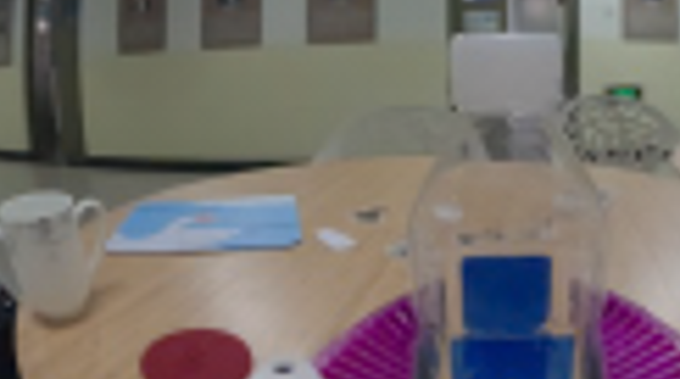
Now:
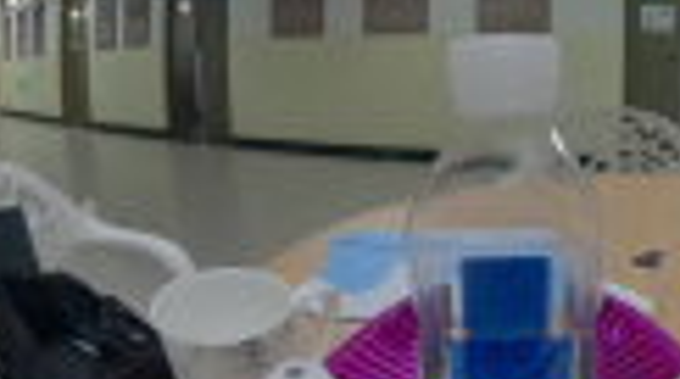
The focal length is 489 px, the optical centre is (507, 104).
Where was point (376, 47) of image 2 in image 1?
[213, 60]
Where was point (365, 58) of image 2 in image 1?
[201, 73]
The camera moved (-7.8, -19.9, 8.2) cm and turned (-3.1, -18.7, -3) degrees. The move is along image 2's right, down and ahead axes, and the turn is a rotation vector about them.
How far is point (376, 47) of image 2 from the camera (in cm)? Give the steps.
Same point in image 1: (213, 60)
Lens distortion: too large to triangulate
Depth ~ 450.0 cm
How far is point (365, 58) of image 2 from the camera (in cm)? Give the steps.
Same point in image 1: (201, 73)
Lens distortion: too large to triangulate
Depth ~ 452.3 cm
